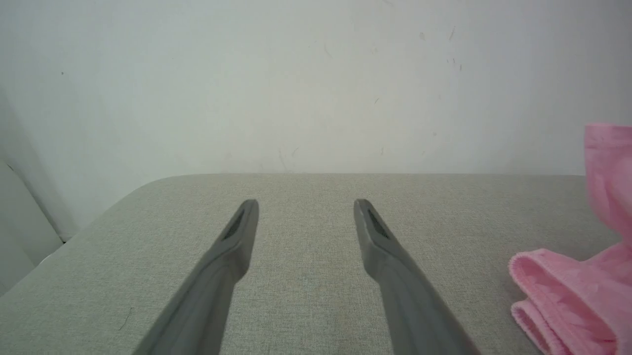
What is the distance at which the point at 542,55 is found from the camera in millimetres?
535

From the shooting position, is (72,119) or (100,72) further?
(72,119)

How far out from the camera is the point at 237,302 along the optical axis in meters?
0.23

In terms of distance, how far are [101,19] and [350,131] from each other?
2.164ft

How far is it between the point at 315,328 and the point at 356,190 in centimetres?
25.3

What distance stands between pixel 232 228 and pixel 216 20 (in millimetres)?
634

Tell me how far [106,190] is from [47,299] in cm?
64.5

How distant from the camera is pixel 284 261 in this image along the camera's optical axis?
10.67 inches

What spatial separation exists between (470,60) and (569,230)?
0.43m

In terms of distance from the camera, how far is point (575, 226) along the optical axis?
0.31 metres

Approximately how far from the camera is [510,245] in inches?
10.98

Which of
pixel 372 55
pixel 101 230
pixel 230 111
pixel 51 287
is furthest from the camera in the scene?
pixel 230 111

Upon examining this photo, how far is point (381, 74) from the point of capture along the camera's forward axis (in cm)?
57.5

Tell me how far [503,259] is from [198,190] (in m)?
0.47

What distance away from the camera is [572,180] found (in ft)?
1.48

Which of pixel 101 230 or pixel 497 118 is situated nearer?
pixel 101 230

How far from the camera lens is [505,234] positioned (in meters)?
0.30

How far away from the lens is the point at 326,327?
8.09 inches

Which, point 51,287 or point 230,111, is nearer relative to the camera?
point 51,287

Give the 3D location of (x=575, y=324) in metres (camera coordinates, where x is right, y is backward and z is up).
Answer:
(0.194, -0.165, -0.101)

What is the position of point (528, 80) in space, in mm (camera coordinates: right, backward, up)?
(519, -560, 262)

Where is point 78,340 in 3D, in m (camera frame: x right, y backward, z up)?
(-0.212, -0.204, -0.138)

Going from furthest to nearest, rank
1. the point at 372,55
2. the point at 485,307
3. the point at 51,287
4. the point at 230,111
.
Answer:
the point at 230,111 > the point at 372,55 > the point at 51,287 > the point at 485,307
